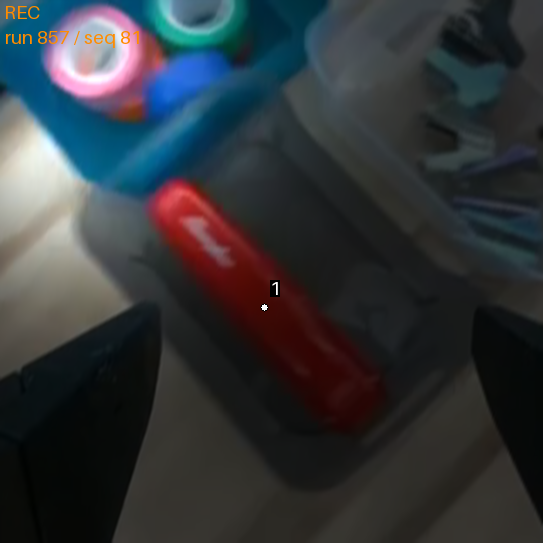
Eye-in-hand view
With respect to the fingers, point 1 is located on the left.
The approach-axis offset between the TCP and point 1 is 16.3 cm.
